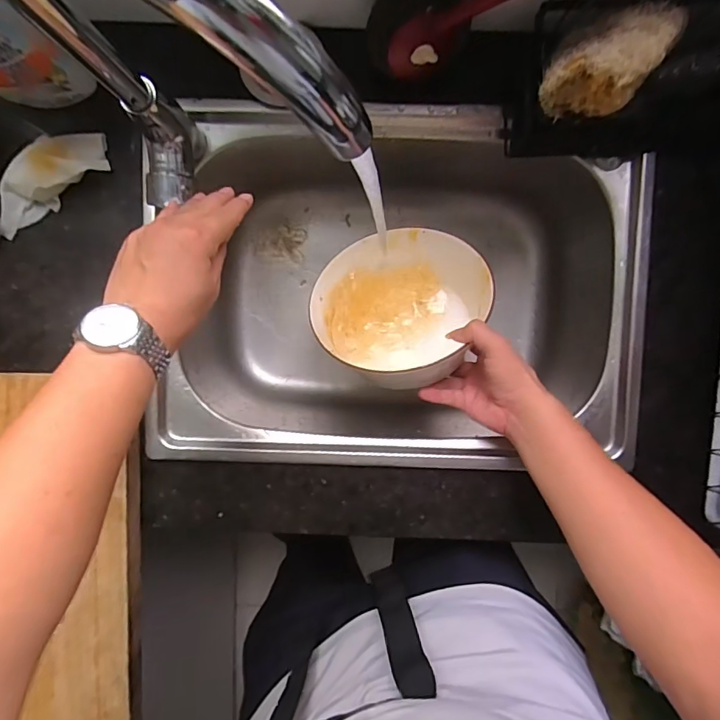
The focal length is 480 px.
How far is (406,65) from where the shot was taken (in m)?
0.470

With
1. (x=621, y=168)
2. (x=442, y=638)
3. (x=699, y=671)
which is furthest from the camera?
(x=621, y=168)

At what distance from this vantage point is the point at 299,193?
666mm

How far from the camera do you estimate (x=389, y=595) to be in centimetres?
49.8

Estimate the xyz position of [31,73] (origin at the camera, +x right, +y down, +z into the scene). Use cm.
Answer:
(-30.5, -26.6, 44.9)

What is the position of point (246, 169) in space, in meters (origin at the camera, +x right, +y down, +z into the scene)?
(-0.148, -0.248, 0.632)

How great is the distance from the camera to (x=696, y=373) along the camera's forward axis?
50.7 centimetres

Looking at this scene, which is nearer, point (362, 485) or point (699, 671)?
point (699, 671)

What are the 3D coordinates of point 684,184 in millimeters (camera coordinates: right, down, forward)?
(323, -175, 481)

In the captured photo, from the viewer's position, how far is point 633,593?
359mm

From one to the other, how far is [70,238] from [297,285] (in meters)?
0.285

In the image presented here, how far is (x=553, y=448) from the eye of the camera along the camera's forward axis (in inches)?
16.91

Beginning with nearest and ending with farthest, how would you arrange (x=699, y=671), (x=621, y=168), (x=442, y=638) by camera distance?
1. (x=699, y=671)
2. (x=442, y=638)
3. (x=621, y=168)

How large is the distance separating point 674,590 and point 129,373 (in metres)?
0.402

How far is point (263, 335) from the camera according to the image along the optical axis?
692 millimetres

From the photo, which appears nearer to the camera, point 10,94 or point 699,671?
point 699,671

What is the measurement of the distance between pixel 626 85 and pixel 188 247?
13.42 inches

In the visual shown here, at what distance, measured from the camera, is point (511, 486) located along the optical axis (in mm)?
525

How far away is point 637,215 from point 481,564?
1.366ft

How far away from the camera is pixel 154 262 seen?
0.355m

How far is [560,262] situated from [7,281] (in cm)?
65.4

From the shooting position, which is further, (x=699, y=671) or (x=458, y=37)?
(x=458, y=37)

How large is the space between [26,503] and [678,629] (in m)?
0.412
